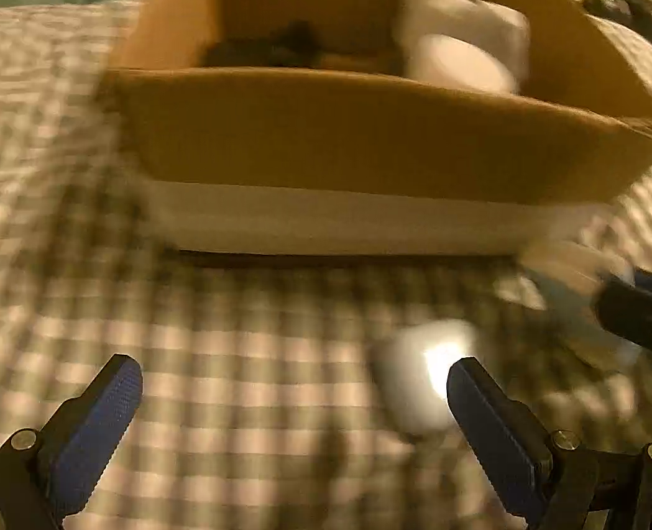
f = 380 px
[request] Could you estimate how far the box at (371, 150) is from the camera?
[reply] around 10 cm
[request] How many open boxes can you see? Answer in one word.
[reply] One
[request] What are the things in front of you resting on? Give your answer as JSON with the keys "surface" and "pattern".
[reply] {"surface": "cloth", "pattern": "checked"}
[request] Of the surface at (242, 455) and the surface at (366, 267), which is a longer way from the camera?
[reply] the surface at (366, 267)
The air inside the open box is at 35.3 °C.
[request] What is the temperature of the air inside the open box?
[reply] The air inside the open box is at 35.3 °C.
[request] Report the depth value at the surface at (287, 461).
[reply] around 13 cm
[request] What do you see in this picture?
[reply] Two dark gripper fingers reach over a checked cloth, with a pale, rounded, shiny object between them and an open box holding a few items behind it.
